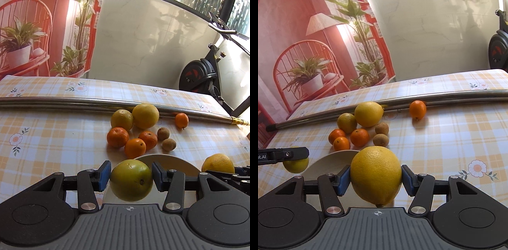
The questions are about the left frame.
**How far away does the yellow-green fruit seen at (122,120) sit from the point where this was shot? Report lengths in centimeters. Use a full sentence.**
Along the camera's viewing axis, the yellow-green fruit seen at (122,120) is 27.5 centimeters out.

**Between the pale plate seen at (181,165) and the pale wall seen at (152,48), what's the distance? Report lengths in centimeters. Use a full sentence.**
The estimated distance from the pale wall seen at (152,48) to the pale plate seen at (181,165) is 134.5 centimeters.

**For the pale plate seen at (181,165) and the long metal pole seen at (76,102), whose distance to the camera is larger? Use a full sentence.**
Ranking the pale plate seen at (181,165) and the long metal pole seen at (76,102) by depth, the farther comes out as the long metal pole.

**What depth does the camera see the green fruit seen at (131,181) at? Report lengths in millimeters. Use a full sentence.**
The green fruit seen at (131,181) has a depth from the camera of 117 millimeters.

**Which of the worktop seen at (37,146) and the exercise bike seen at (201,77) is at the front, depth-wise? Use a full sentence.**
Depth-wise, of the worktop seen at (37,146) and the exercise bike seen at (201,77), the nearer is the worktop.

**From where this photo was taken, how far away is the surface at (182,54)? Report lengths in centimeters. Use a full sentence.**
The camera is separated from the surface at (182,54) by 135.4 centimeters.

